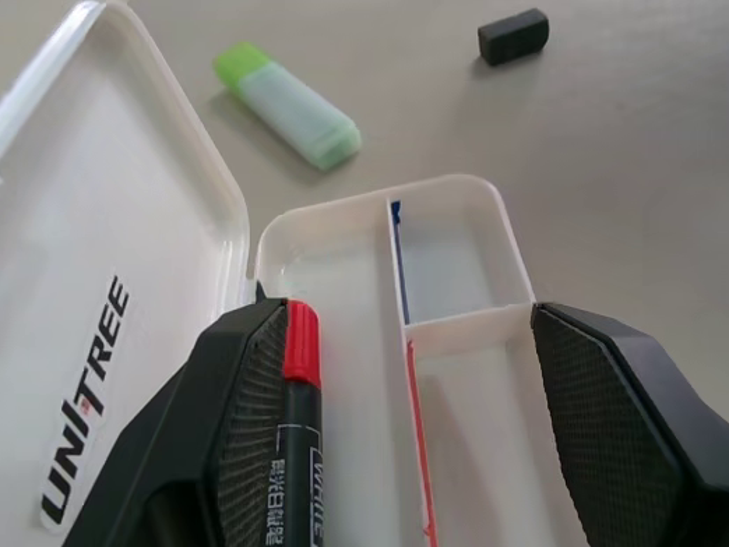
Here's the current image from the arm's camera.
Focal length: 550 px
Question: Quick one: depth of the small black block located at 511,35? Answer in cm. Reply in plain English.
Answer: I'd estimate 26.0 centimetres.

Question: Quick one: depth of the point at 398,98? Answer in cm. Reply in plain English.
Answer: I'd estimate 26.9 centimetres.

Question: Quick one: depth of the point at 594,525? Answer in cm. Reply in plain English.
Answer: I'd estimate 7.7 centimetres.

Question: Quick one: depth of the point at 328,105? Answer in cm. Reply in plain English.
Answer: I'd estimate 25.7 centimetres.

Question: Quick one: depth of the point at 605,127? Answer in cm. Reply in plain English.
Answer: I'd estimate 22.2 centimetres.

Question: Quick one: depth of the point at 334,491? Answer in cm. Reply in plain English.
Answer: I'd estimate 14.2 centimetres.

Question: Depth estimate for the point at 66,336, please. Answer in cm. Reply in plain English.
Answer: I'd estimate 11.1 centimetres.

